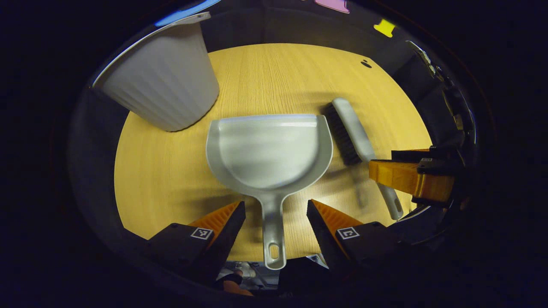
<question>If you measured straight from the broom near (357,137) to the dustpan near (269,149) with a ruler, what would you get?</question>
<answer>Roughly 14.5cm.</answer>
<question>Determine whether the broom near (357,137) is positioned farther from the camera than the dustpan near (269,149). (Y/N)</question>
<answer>N.</answer>
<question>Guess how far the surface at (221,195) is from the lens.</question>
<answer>Roughly 20.8cm.</answer>
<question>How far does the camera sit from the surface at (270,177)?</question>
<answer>Roughly 21.4cm.</answer>
